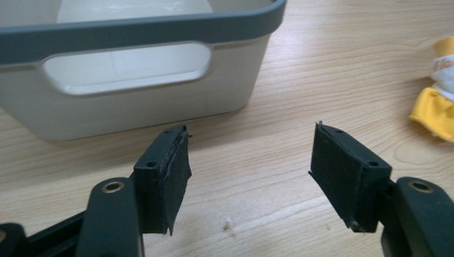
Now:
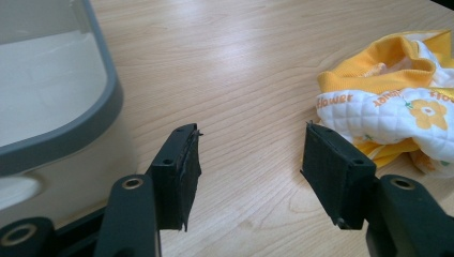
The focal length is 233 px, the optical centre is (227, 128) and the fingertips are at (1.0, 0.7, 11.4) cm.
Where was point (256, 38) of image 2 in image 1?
[351, 13]
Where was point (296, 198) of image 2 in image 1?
[400, 151]
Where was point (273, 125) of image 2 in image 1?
[374, 87]
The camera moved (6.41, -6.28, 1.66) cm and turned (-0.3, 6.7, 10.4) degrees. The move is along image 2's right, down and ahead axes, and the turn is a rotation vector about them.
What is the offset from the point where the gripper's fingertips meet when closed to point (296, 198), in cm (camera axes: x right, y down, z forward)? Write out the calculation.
In image 1: (400, 151)
Lens distortion: small
Without the rotation = (400, 151) rotated by (0.3, -6.7, -10.4) degrees = (362, 121)
Shift in y = 121 − 198 = -77 px
Pixels from centre = 121 − 128 = -7 px
Depth = (focal length × move down − pixels from centre × move ahead) / shift = (233 × (-6.28) − (-7) × 1.66) / (-77) = (-1463.24 − (-11.62)) / (-77) = -1451.62 / (-77) = 18.9 cm
Right of the camera = (x − centre x) × depth / focal length = (296 − 227) × 18.9 / 233 = 5.6 cm
Down from the camera = (y − centre y) × depth / focal length = (198 − 128) × 18.9 / 233 = 5.7 cm
From the fingertips = (right, down, depth) − fingertips = (5.6, 5.7, 18.9) − (1.0, 0.7, 11.4) = (4.6, 5.0, 7.5) cm
Is that point where the fingertips would close? no
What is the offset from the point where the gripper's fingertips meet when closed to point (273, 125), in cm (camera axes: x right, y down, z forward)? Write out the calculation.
In image 1: (374, 87)
Lens distortion: small
Without the rotation = (374, 87) rotated by (0.3, -6.7, -10.4) degrees = (330, 66)
Shift in y = 66 − 125 = -59 px
Pixels from centre = 66 − 128 = -62 px
Depth = (focal length × move down − pixels from centre × move ahead) / shift = (233 × (-6.28) − (-62) × 1.66) / (-59) = (-1463.24 − (-102.92)) / (-59) = -1360.32 / (-59) = 23.1 cm
Right of the camera = (x − centre x) × depth / focal length = (273 − 227) × 23.1 / 233 = 4.6 cm
Down from the camera = (y − centre y) × depth / focal length = (125 − 128) × 23.1 / 233 = -0.3 cm
From the fingertips = (right, down, depth) − fingertips = (4.6, -0.3, 23.1) − (1.0, 0.7, 11.4) = (3.6, -1.0, 11.7) cm
Is that point where the fingertips would close? no
